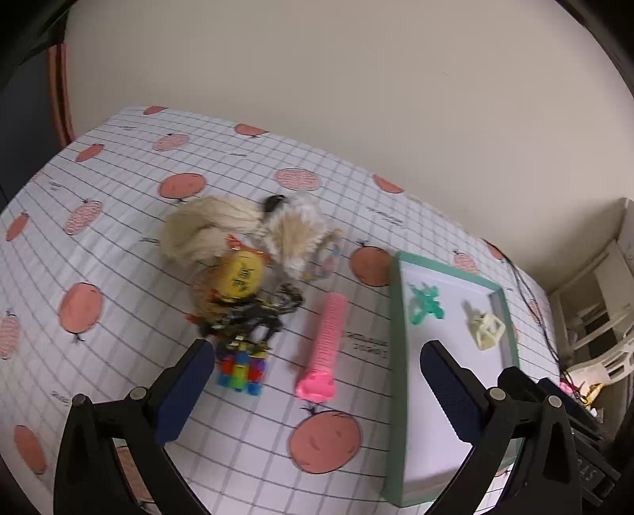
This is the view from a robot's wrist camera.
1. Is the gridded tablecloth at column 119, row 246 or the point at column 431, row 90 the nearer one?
the gridded tablecloth at column 119, row 246
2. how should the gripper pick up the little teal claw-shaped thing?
close the fingers gently around its middle and lift straight up so it doesn't get knocked or snapped.
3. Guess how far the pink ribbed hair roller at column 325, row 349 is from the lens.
20.8 cm
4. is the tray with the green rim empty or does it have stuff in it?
it has a couple of small items in it, with plenty of room left.
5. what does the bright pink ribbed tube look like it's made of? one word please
plastic
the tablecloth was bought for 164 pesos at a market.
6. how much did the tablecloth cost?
it cost 164 pesos.
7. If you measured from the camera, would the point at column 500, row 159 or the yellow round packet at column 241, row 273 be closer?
the yellow round packet at column 241, row 273
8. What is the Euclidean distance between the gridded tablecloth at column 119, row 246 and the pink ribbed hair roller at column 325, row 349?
26.6 cm
